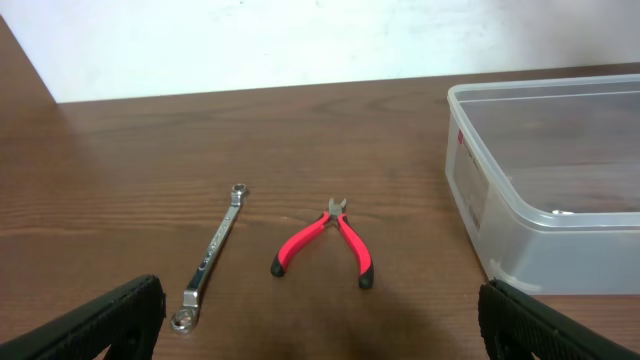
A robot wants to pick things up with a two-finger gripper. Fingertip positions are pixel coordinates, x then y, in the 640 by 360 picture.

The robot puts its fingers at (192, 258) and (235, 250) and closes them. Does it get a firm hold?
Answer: Yes

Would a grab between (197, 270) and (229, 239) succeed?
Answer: No

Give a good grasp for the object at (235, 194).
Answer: [[201, 246], [233, 248]]

